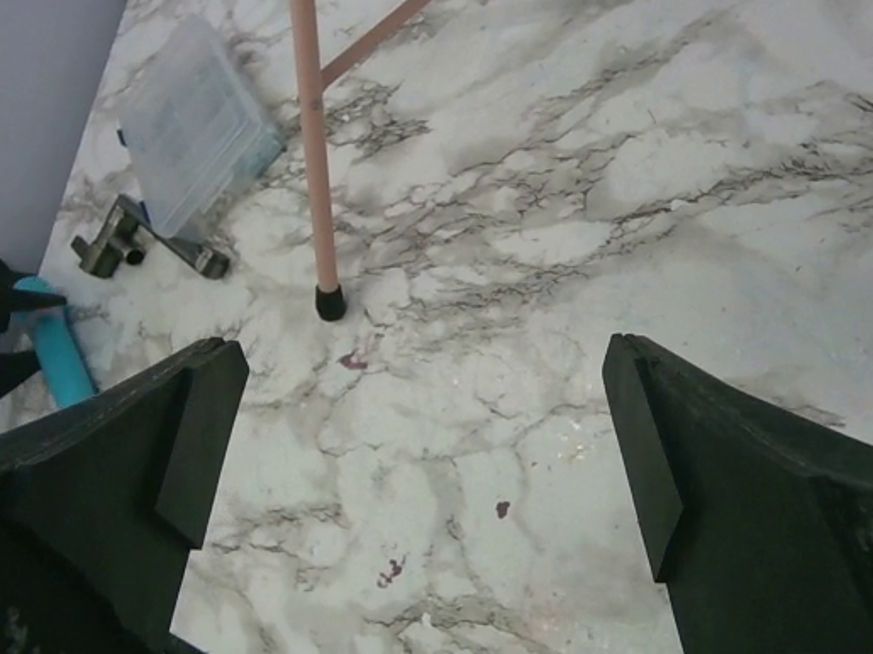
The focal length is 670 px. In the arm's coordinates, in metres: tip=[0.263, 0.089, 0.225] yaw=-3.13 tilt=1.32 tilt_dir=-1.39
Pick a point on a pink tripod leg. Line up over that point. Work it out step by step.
Pink tripod leg: at (331, 305)
Where the gripper would land: (692, 449)
Offset right in the image ≈ -0.221 m
Offset up in the image ≈ 0.112 m
Image right, in the arm's axes = (cos(yaw), sin(yaw)) = (cos(-3.13), sin(-3.13)) = (-1.000, -0.012)
Image up, in the arm's axes = (-sin(yaw), cos(yaw)) = (0.012, -1.000)
Move = offset right * image right + offset up * image up = -0.221 * (-1.000, -0.012) + 0.112 * (0.012, -1.000) = (0.222, -0.109) m
Goal = tip + move = (0.263, 0.089) + (0.222, -0.109) = (0.485, -0.020) m
Distance to move = sqrt(0.222^2 + (-0.109)^2) = 0.247 m
Lined up to begin with (within 0.02 m)? 0.247 >= 0.02, so no
